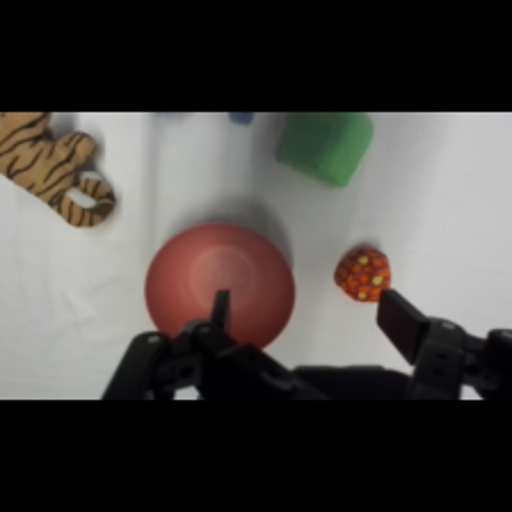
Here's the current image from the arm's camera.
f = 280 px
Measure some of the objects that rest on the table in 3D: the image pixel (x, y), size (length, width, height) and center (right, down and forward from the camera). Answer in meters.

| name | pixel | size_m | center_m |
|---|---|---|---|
| orange spotted ball | [364, 275] | [0.063, 0.054, 0.057] | [0.134, 0.020, 0.351] |

